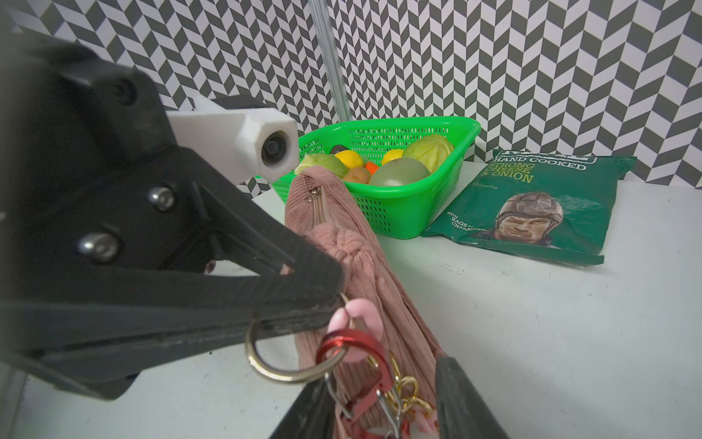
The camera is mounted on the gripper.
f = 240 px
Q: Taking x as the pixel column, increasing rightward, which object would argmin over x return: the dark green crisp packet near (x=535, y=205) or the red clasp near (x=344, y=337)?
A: The red clasp
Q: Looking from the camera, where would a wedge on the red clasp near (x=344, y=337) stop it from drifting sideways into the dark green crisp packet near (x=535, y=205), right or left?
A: Right
